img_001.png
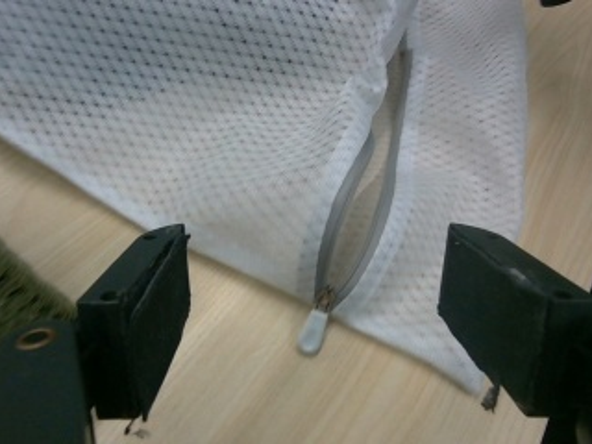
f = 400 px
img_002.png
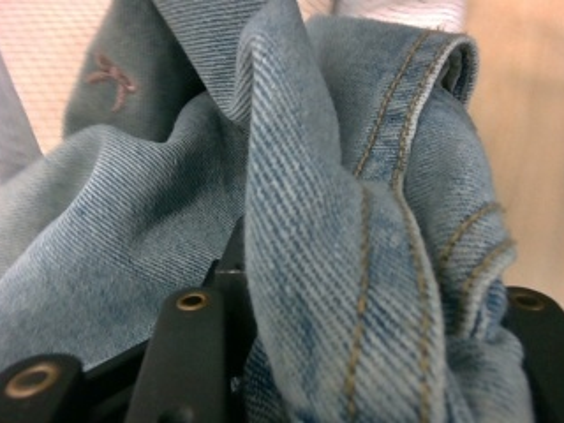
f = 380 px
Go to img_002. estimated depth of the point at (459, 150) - 3.1 inches
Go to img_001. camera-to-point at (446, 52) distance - 11.2 inches
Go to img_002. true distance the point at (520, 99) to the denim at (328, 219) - 7.8 inches
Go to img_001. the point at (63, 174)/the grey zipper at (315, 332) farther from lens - the point at (63, 174)
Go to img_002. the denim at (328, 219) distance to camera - 2.5 inches
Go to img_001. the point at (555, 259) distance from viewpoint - 8.7 inches
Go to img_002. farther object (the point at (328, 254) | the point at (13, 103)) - the point at (13, 103)
